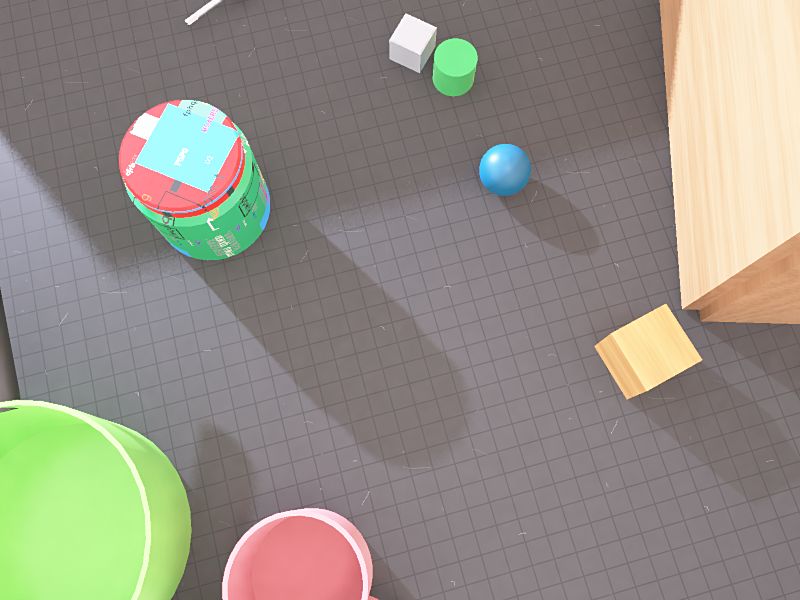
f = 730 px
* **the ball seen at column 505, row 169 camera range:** 548 mm
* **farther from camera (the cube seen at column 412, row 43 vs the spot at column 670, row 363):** The cube seen at column 412, row 43
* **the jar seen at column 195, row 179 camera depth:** 480 mm
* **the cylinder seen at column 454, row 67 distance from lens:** 580 mm
